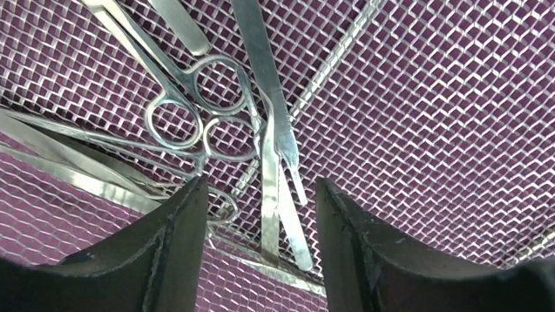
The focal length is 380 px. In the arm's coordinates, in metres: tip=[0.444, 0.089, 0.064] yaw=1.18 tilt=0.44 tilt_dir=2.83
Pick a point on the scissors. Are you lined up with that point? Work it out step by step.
Scissors: pixel (98, 3)
Where the gripper would land: (263, 145)
Gap right in the picture ≈ -0.068 m
Gap up in the picture ≈ 0.064 m
Picture right, in the arm's axes = (cos(yaw), sin(yaw)) = (cos(1.18), sin(1.18)) = (0.381, 0.925)
Picture up, in the arm's axes = (-sin(yaw), cos(yaw)) = (-0.925, 0.381)
Move = gap right × picture right + gap up × picture up = -0.068 × (0.381, 0.925) + 0.064 × (-0.925, 0.381) = (-0.085, -0.039) m
Target = tip + move = (0.444, 0.089) + (-0.085, -0.039) = (0.359, 0.050) m
Distance to move = √((-0.085)² + (-0.039)²) = 0.094 m
Lined up (within 0.02 m)? 0.094 ≥ 0.02, so no
